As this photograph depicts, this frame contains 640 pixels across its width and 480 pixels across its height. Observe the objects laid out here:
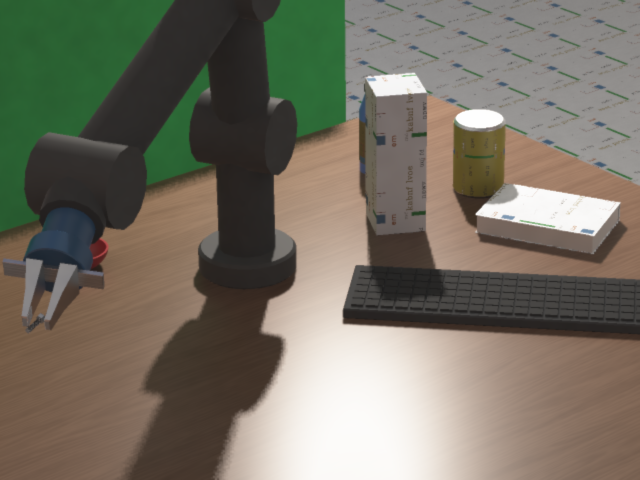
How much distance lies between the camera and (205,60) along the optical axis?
2571mm

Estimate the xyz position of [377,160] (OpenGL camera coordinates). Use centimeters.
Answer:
(7.8, 10.8, -287.5)

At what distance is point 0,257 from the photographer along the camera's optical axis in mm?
2878

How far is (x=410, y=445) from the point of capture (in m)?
2.421

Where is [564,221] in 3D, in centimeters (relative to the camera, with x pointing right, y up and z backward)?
(33.4, 2.5, -289.2)

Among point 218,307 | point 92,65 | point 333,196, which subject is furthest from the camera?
point 92,65

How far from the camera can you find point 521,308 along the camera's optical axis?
2.686 meters

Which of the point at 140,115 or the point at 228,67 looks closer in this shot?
the point at 140,115

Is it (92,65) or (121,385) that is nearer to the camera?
(121,385)

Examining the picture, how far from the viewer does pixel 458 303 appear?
270.3 centimetres

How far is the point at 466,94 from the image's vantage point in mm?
5273

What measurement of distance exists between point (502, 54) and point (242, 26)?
9.694 ft

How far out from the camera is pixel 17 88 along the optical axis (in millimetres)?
3169

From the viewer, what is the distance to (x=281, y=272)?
2.788 meters

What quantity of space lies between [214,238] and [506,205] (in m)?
0.416

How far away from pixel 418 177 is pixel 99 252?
17.58 inches

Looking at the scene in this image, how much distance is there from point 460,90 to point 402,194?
2.426 m
